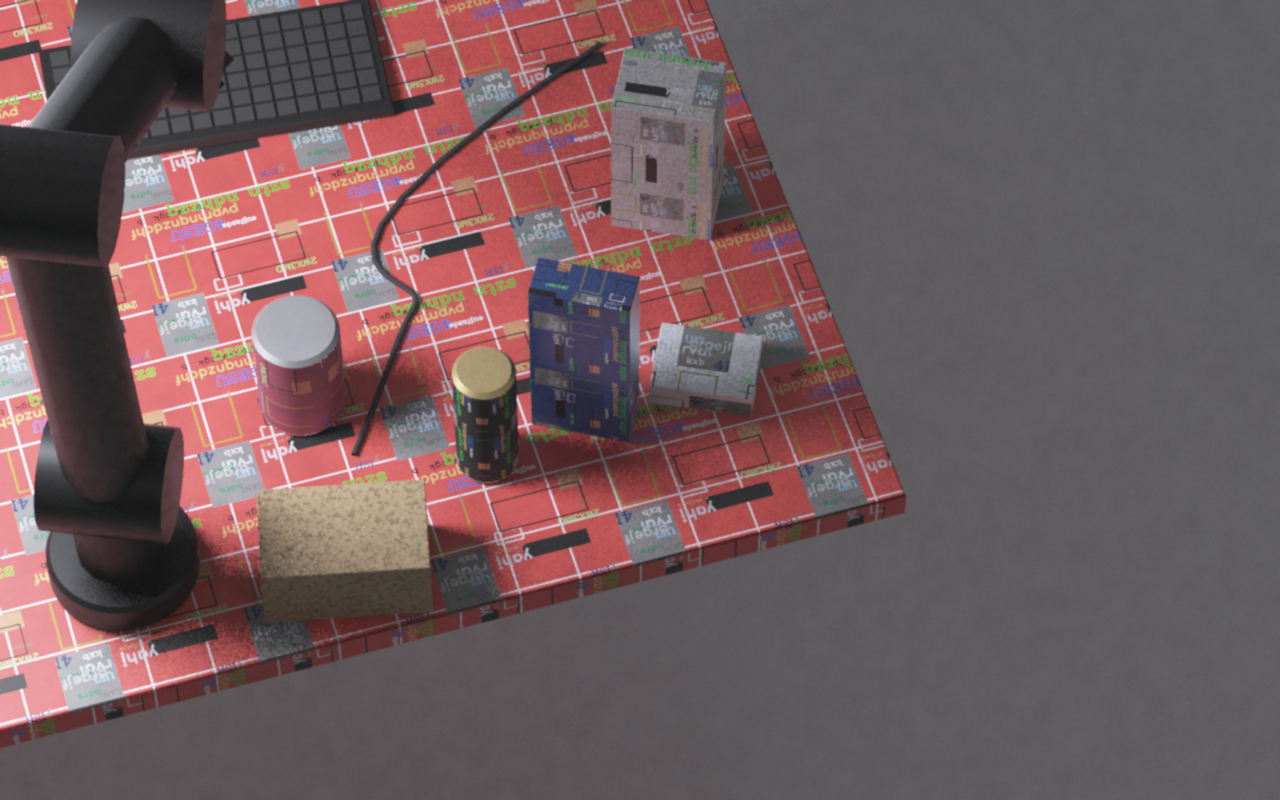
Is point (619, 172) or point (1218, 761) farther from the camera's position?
point (1218, 761)

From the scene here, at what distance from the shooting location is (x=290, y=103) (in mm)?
4134

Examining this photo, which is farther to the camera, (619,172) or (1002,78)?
(1002,78)

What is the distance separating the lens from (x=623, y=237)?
4074mm

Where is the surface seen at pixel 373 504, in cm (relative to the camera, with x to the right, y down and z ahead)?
(-22.0, 8.6, 383.5)

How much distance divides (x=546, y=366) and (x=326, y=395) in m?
0.190

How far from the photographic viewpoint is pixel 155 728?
4877mm

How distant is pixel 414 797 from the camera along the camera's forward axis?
483.2 centimetres

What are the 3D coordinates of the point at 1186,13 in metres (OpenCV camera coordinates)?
(0.636, -0.450, 5.416)

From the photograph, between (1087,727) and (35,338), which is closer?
(35,338)

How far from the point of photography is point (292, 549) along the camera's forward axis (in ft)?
12.502

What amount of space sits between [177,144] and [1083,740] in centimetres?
129.4

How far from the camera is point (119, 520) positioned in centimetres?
373.2

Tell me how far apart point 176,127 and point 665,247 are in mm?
448

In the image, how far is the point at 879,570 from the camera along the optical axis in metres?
4.989

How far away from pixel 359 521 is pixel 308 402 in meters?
0.139

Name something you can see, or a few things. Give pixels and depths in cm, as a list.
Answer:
- box [706, 369]: 396.3 cm

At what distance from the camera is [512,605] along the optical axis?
152.68 inches
